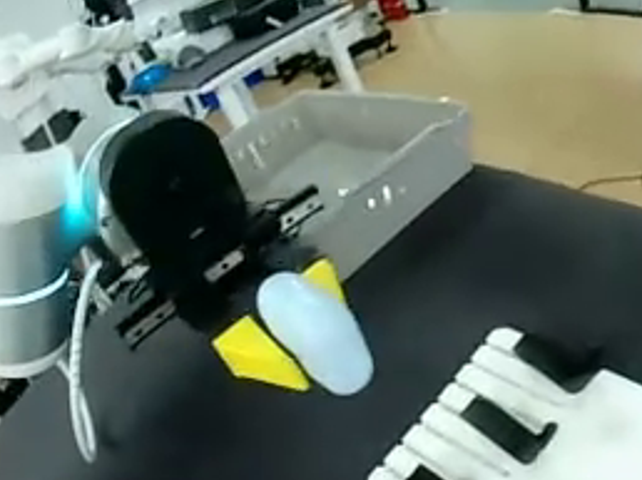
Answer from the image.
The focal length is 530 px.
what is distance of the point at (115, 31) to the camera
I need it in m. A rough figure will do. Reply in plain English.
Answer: Its depth is about 1.8 meters.
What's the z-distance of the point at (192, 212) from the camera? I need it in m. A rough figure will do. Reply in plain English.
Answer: 0.3 meters from the camera.
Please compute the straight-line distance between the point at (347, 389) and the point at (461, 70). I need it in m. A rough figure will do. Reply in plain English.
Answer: Estimated: 2.9 meters.
